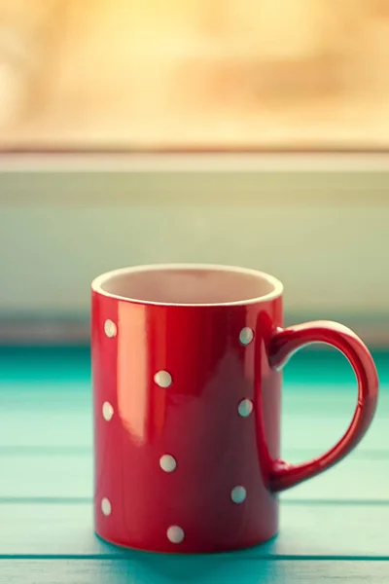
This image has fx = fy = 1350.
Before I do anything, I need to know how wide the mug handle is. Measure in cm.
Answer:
4.5 cm
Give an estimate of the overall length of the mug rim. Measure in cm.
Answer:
8.1 cm
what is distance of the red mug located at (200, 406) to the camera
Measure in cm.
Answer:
54.1 cm
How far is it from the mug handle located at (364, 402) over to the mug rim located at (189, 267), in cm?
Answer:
11.3 cm
